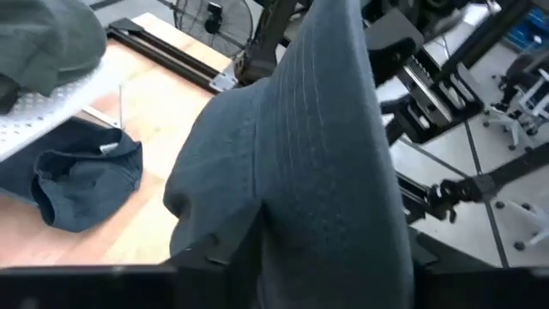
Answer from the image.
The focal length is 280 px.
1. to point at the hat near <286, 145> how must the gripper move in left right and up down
7 millimetres to the left and 27 millimetres up.
